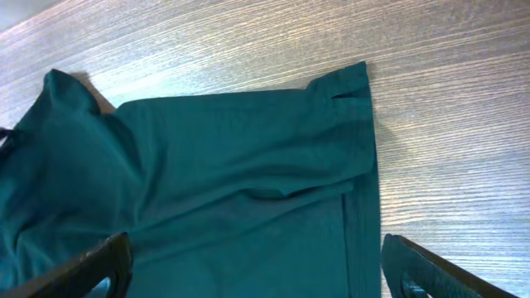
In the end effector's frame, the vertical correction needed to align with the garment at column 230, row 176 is 0.088 meters down.
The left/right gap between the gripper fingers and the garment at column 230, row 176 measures 0.038 meters to the left.
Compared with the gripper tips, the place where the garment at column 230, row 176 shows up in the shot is higher.
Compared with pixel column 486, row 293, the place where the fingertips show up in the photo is higher.
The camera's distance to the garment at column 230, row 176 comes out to 0.311 meters.
